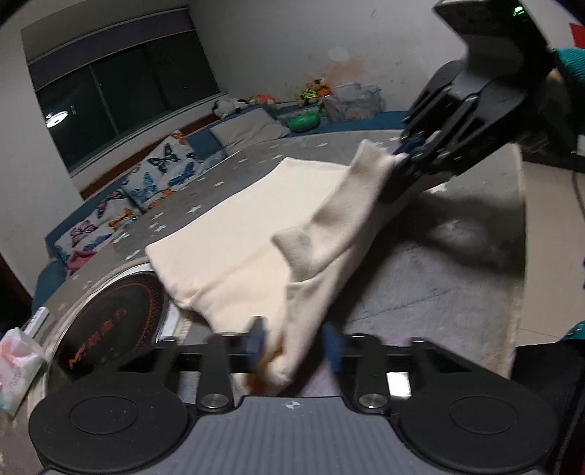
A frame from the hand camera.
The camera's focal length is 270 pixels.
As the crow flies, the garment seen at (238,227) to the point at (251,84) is 2863 mm.
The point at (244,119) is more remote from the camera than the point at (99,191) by 476 mm.
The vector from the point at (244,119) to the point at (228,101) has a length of 329 mm.
